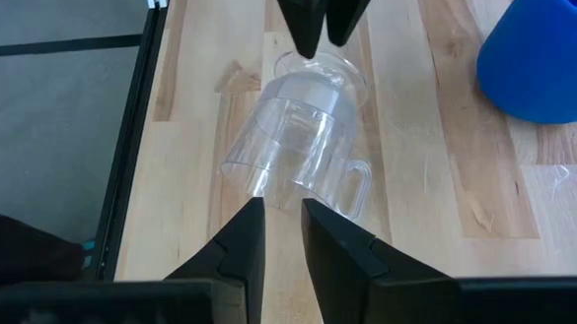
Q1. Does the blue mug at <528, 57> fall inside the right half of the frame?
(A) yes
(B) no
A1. A

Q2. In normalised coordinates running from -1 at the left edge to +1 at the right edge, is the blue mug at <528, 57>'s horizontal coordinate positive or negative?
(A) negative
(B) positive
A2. B

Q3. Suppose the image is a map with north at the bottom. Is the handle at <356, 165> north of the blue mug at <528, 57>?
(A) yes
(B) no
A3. A

